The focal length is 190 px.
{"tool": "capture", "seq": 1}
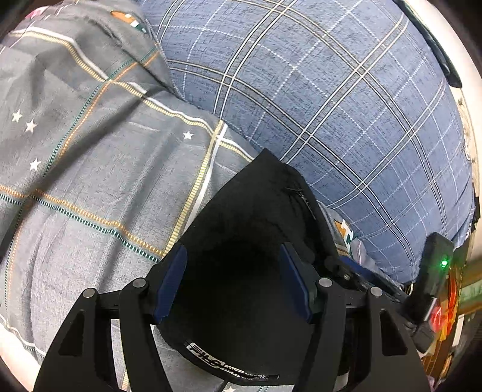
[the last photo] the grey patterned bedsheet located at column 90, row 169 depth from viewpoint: 6.9 inches
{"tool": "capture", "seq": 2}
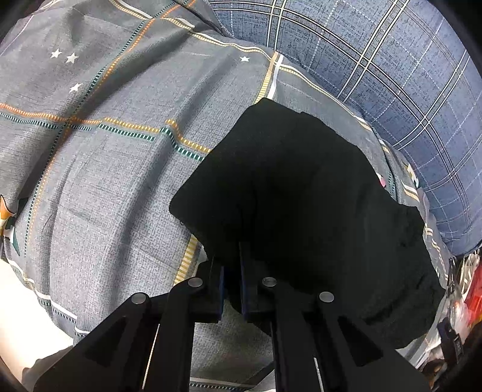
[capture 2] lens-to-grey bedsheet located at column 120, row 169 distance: 5.3 inches
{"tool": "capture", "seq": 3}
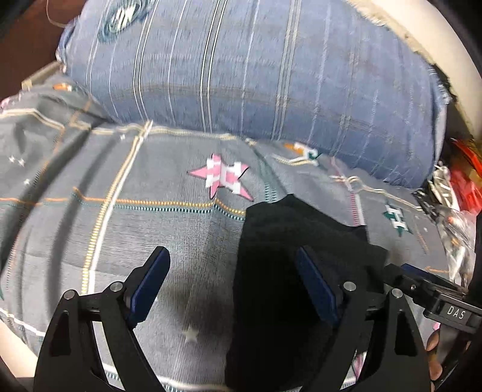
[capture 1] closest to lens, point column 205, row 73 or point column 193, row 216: point column 193, row 216
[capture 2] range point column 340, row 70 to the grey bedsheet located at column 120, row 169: 13.0 inches
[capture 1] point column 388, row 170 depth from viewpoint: 10.2 inches
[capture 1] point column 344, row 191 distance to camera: 12.6 inches
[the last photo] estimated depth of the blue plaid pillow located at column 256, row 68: 11.7 inches
